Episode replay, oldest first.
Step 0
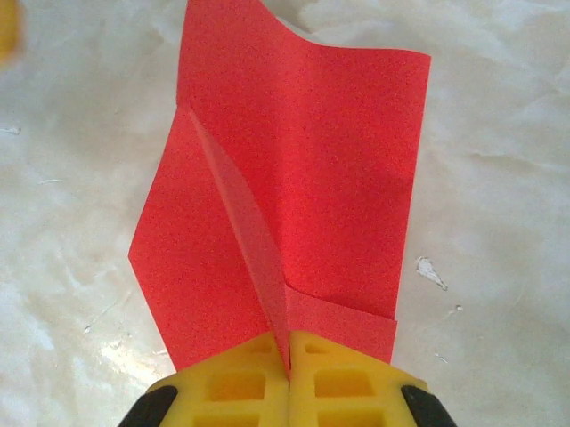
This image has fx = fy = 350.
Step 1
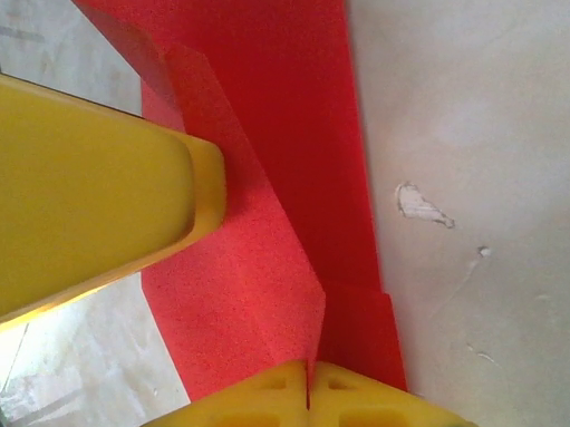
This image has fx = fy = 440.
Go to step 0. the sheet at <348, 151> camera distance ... 12.7 cm
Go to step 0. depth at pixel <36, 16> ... 16.5 cm
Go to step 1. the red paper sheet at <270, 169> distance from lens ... 10.2 cm
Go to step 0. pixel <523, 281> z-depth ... 11.3 cm
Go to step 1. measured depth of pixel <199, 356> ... 13.1 cm
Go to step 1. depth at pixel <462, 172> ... 7.3 cm
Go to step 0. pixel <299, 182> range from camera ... 12.7 cm
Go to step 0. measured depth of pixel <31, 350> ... 13.0 cm
